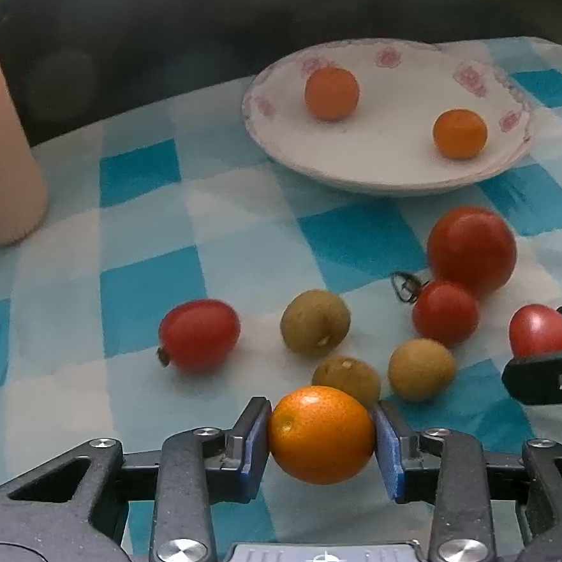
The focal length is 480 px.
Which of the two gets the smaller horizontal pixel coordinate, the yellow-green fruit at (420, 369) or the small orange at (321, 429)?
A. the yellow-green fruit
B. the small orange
B. the small orange
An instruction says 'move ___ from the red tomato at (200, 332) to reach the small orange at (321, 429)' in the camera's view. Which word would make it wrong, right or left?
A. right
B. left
B. left
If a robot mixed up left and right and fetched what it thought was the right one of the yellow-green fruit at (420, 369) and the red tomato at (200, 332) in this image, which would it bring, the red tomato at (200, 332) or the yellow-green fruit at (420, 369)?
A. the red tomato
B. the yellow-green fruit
A. the red tomato
